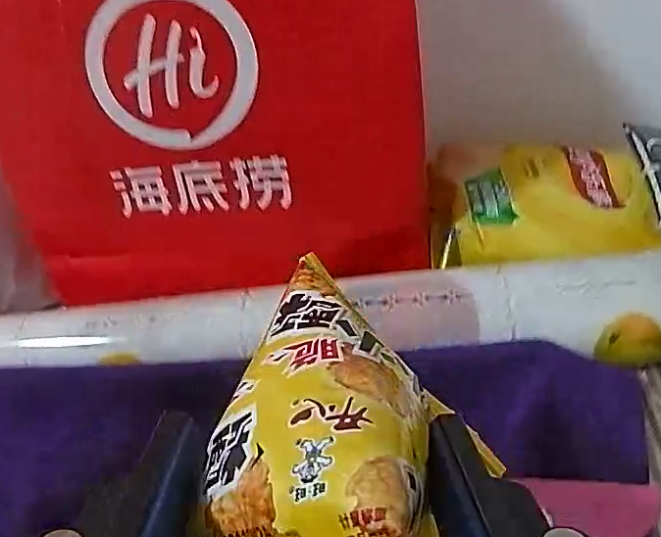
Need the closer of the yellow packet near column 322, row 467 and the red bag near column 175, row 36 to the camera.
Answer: the yellow packet
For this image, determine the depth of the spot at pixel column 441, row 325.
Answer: about 10.5 inches
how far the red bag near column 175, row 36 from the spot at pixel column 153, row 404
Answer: about 6.7 inches
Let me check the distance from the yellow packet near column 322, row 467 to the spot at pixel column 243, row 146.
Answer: about 8.3 inches
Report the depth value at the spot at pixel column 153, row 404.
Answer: about 10.7 inches
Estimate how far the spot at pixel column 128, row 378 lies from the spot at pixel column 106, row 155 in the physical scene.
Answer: about 4.4 inches
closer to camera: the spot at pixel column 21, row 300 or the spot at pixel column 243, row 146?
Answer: the spot at pixel column 243, row 146
